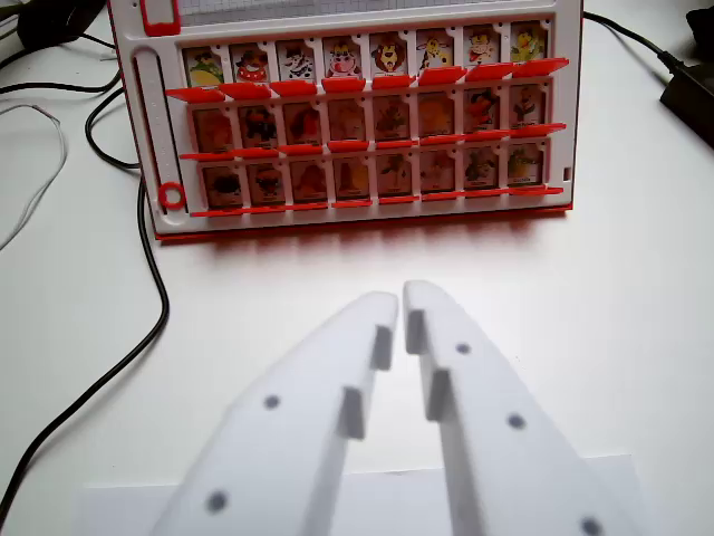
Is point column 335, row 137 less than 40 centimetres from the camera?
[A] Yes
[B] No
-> A
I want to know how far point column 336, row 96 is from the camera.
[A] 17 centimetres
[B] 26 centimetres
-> B
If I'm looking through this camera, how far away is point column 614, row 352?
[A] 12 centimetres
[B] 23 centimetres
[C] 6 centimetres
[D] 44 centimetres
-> B
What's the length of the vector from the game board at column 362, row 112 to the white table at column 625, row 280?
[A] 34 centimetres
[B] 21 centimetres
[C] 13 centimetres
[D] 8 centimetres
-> B
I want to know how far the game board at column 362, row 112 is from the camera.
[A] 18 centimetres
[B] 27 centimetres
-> B
